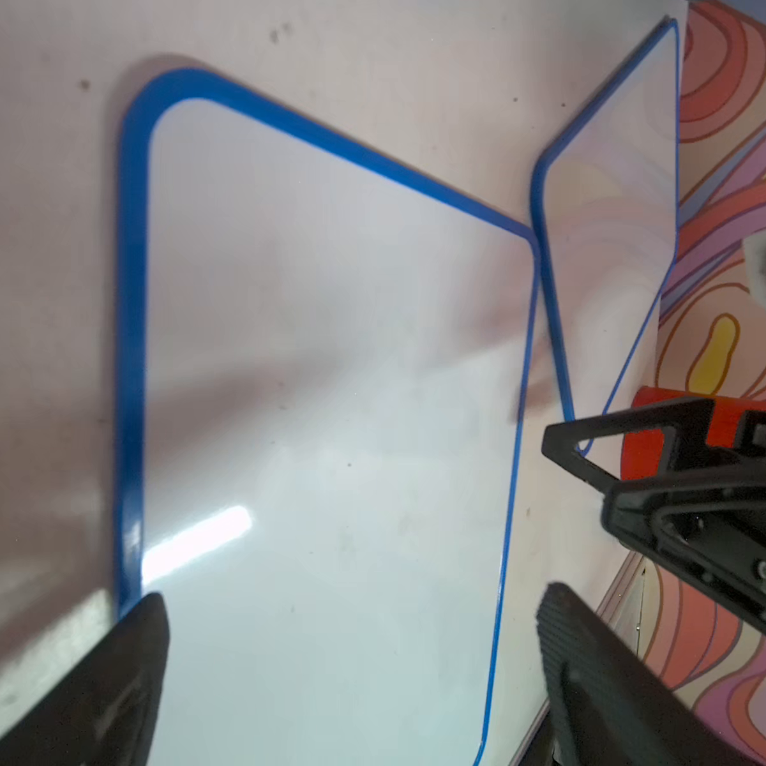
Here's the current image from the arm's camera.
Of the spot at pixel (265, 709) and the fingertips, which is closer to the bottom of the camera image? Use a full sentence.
The spot at pixel (265, 709) is closer to the bottom edge than the fingertips.
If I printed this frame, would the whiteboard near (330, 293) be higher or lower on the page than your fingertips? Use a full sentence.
The whiteboard near (330, 293) is higher in the frame.
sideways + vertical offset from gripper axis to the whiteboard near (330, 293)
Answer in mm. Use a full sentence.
To center the whiteboard near (330, 293) on the tool axis, the gripper moves 3 mm left and 49 mm up.
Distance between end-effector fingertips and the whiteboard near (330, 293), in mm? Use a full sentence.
The straight-line distance between the gripper tips and the whiteboard near (330, 293) is 85 mm.
